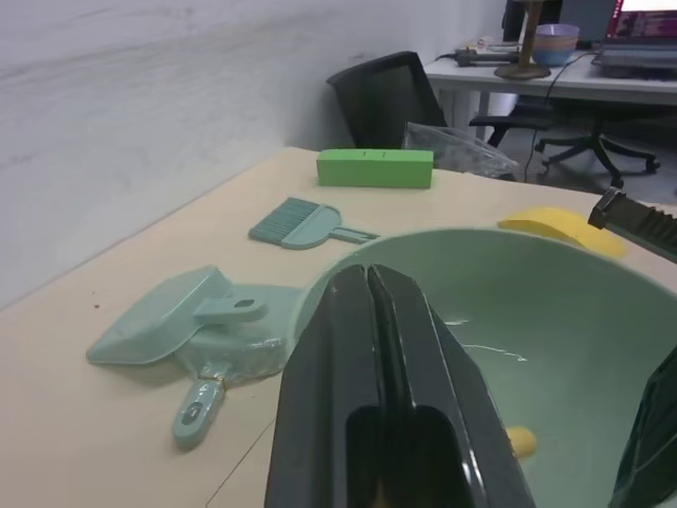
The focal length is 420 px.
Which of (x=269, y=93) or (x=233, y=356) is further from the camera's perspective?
(x=269, y=93)

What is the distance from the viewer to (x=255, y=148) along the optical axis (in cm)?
77.3

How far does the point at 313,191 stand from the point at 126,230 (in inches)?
11.49

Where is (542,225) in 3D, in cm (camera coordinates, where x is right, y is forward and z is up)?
(23.8, 48.4, 3.4)

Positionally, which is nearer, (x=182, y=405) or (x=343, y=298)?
(x=343, y=298)

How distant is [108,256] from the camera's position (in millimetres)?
576

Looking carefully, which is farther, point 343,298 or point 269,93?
point 269,93

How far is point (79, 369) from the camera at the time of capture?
40.2cm

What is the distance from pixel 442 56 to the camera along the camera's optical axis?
139.8 centimetres

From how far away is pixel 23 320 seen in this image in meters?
0.475

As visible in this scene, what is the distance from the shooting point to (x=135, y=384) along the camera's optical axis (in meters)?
0.379

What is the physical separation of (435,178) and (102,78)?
19.94 inches

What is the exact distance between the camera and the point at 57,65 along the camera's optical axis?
0.474m

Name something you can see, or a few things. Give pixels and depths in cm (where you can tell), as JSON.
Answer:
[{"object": "mint-green dustpan", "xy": [175, 318], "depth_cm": 38.7}, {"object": "green block", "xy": [374, 167]}, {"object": "small brush", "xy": [302, 224], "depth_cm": 58.8}]

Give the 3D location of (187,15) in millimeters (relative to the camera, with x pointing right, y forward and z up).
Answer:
(-216, 594, 346)

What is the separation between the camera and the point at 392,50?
3.517 feet

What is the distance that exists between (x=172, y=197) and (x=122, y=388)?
0.359 metres
